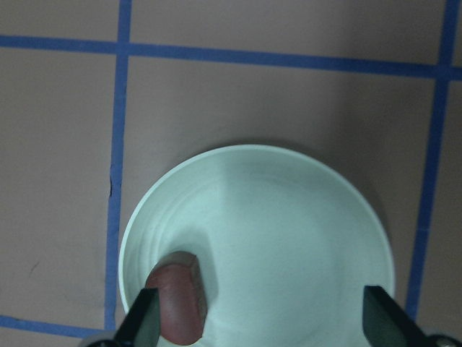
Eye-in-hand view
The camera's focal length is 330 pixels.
How far are the gripper fingertips from the mint-green plate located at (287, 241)?
1) 31.8cm 2) 55.5cm 3) 10.4cm 4) 18.2cm
-> 3
